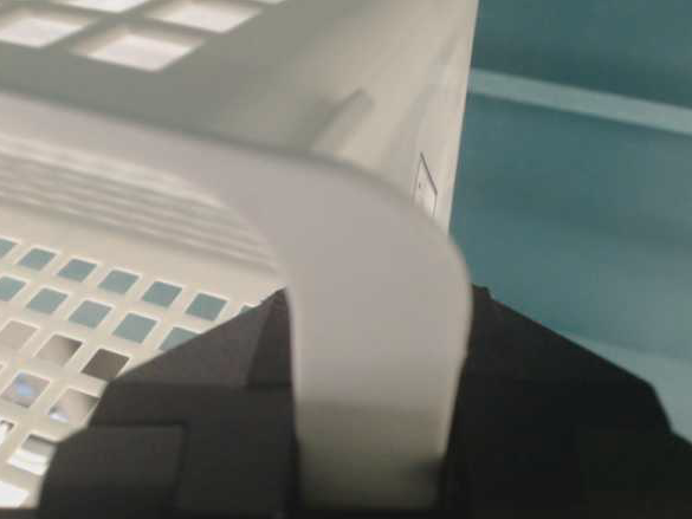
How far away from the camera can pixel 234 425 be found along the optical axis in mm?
91

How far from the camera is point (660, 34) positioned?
350mm

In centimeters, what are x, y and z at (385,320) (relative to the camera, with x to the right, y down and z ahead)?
(0.4, 0.7, 8.4)

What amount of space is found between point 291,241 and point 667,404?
457 mm

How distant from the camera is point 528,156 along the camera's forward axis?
41.2 centimetres

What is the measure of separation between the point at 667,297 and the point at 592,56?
15.0 centimetres

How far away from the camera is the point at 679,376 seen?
1.511 feet

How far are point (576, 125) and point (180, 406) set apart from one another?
1.116 feet

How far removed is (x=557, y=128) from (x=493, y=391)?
0.324m

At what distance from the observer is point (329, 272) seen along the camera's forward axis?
8.2 centimetres

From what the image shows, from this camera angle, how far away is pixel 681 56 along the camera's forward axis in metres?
0.352

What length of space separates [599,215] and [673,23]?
11.1 centimetres

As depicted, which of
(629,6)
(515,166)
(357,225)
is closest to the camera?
(357,225)

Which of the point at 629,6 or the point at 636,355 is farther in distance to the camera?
the point at 636,355

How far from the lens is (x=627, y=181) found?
0.401m

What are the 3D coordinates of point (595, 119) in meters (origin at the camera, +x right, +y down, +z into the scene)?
(0.125, -0.070, 0.386)

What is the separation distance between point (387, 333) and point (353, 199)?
1.6 centimetres

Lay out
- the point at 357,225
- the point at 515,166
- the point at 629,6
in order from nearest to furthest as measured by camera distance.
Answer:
the point at 357,225 → the point at 629,6 → the point at 515,166

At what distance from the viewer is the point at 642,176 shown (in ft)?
1.302

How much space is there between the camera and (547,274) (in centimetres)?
45.2

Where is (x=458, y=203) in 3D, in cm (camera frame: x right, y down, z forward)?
(6.5, -3.2, 44.4)

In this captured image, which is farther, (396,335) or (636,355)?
(636,355)
